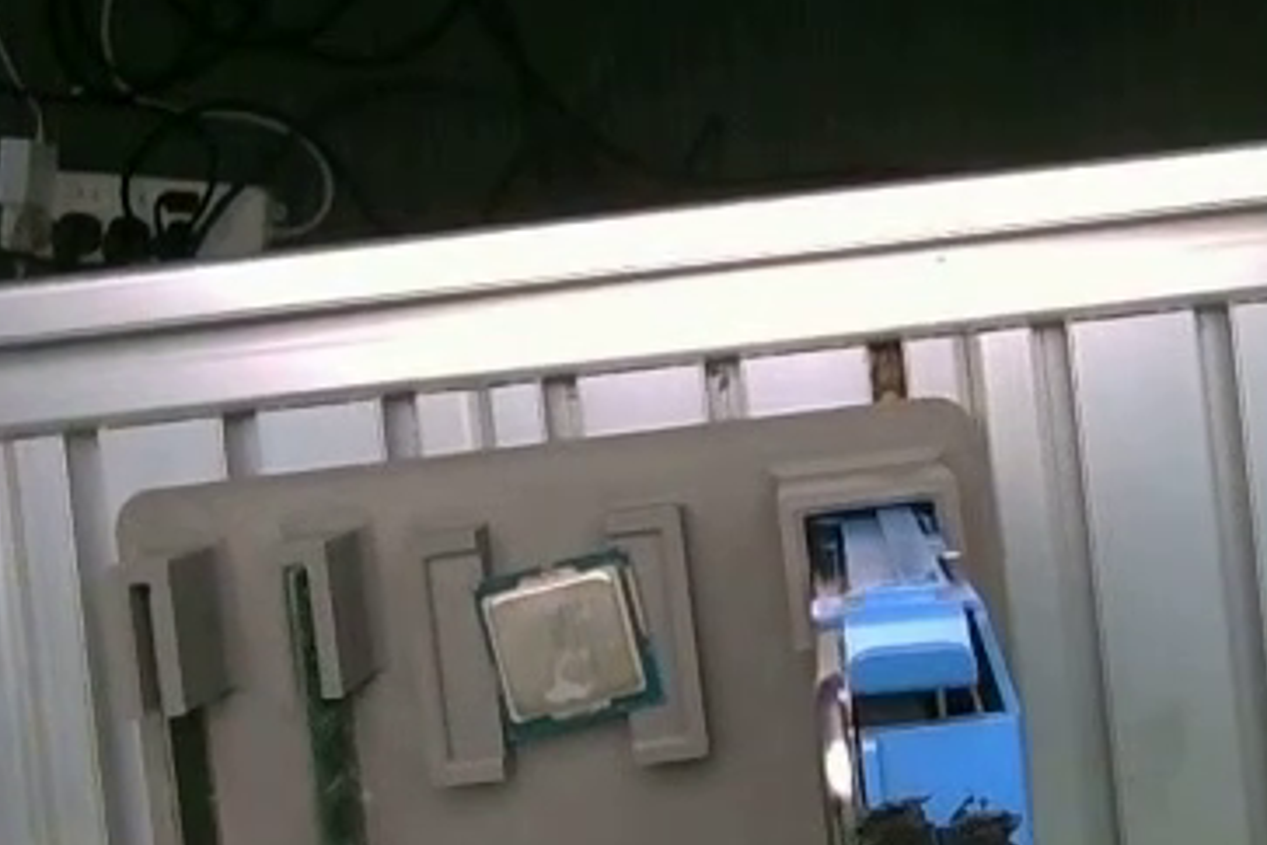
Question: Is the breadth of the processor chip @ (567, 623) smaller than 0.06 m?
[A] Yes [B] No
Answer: A

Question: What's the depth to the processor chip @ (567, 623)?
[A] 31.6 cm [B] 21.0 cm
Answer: A

